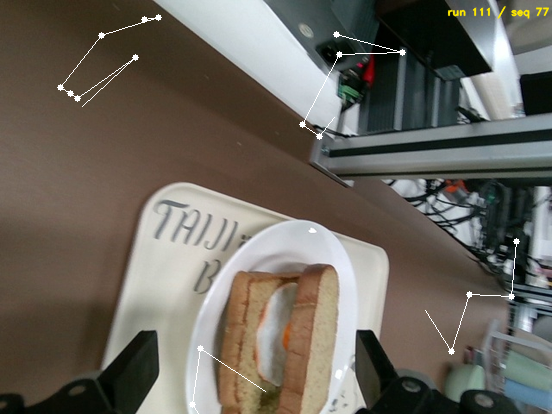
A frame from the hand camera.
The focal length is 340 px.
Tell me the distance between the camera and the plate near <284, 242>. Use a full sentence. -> Relative to the camera, the plate near <284, 242> sits at a depth of 329 mm.
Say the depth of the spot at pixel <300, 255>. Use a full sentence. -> The distance from the camera to the spot at pixel <300, 255> comes out to 358 mm.
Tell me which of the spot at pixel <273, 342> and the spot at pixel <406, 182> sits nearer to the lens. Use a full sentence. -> Comparing the spot at pixel <273, 342> with the spot at pixel <406, 182>, the nearer to the camera is the spot at pixel <273, 342>.
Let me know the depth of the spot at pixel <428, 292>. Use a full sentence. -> The range from the camera to the spot at pixel <428, 292> is 639 mm.
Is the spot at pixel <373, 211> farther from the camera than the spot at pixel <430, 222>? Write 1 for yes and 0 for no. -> 0
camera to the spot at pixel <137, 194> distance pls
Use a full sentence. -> Seen from the camera, the spot at pixel <137, 194> lies at a depth of 243 mm.
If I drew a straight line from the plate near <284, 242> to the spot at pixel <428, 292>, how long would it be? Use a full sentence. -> The spot at pixel <428, 292> lies at a distance from the plate near <284, 242> of about 437 mm.
